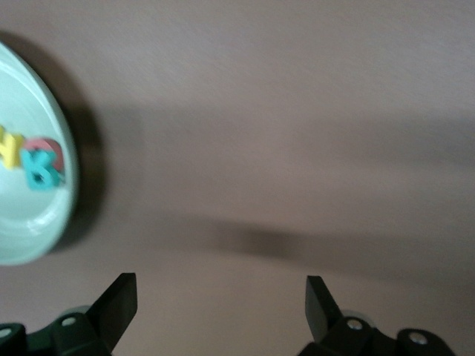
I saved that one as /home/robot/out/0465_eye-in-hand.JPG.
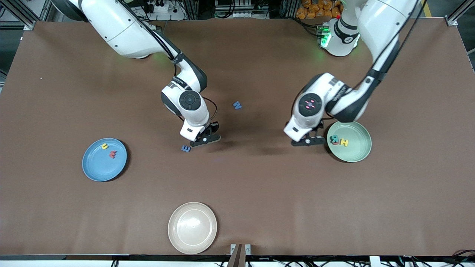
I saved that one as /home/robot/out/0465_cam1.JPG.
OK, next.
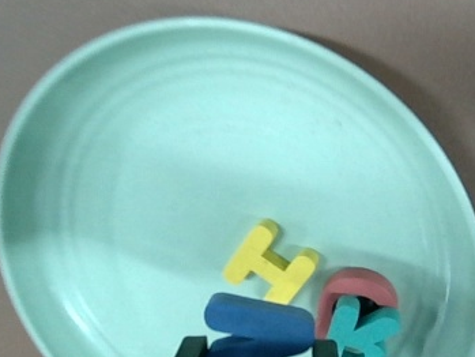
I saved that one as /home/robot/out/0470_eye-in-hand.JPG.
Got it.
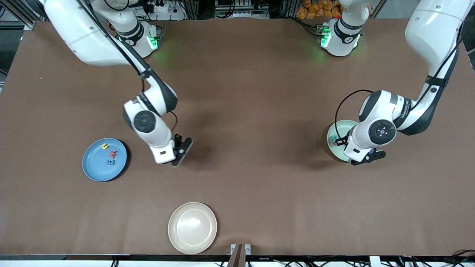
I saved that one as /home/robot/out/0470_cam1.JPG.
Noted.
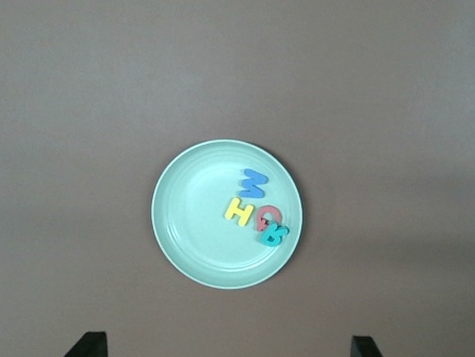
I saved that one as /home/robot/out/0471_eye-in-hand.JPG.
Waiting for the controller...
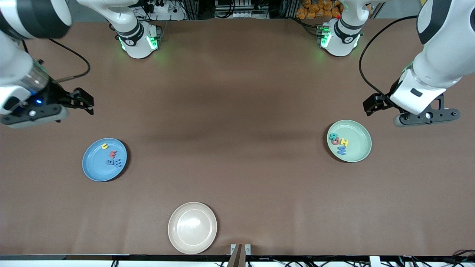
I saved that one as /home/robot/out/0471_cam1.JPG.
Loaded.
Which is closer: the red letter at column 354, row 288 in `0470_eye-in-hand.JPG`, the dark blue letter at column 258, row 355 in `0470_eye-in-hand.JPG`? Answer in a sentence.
Comparing how far the red letter at column 354, row 288 in `0470_eye-in-hand.JPG` and the dark blue letter at column 258, row 355 in `0470_eye-in-hand.JPG` are from the camera, the nearer is the dark blue letter.
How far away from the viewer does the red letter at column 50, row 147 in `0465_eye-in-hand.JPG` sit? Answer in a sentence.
Looking through the camera, the red letter at column 50, row 147 in `0465_eye-in-hand.JPG` is about 22.8 cm away.
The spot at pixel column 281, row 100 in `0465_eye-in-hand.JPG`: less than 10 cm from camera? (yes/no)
no
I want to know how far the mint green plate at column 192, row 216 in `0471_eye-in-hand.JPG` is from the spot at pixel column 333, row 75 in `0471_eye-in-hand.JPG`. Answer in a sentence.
A straight line from the mint green plate at column 192, row 216 in `0471_eye-in-hand.JPG` to the spot at pixel column 333, row 75 in `0471_eye-in-hand.JPG` would be 26.2 cm long.
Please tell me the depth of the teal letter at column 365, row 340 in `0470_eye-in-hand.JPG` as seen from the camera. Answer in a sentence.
The depth of the teal letter at column 365, row 340 in `0470_eye-in-hand.JPG` is 20.1 cm.
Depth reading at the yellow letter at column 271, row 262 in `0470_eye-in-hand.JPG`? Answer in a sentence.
The depth of the yellow letter at column 271, row 262 in `0470_eye-in-hand.JPG` is 21.2 cm.
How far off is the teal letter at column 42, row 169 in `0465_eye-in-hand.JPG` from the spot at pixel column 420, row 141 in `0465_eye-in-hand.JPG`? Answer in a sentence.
Measured in 3D, the distance from the spot at pixel column 420, row 141 in `0465_eye-in-hand.JPG` to the teal letter at column 42, row 169 in `0465_eye-in-hand.JPG` is 27.5 cm.
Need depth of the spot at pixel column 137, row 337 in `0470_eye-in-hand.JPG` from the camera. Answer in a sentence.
The estimated depth of the spot at pixel column 137, row 337 in `0470_eye-in-hand.JPG` from the camera is 25.6 cm.
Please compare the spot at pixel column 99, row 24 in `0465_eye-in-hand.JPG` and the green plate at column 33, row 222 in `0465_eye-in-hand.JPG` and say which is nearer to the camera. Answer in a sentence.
Between the spot at pixel column 99, row 24 in `0465_eye-in-hand.JPG` and the green plate at column 33, row 222 in `0465_eye-in-hand.JPG`, the one that comes first in depth is the spot at pixel column 99, row 24 in `0465_eye-in-hand.JPG`.
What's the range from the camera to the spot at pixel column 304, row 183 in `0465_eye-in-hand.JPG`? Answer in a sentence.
The z-distance from the camera to the spot at pixel column 304, row 183 in `0465_eye-in-hand.JPG` is 20.4 cm.
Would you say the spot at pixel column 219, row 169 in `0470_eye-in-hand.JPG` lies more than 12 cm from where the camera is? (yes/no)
yes
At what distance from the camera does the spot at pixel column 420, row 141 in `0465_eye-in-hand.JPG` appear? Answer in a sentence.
Relative to the camera, the spot at pixel column 420, row 141 in `0465_eye-in-hand.JPG` sits at a depth of 18.2 cm.
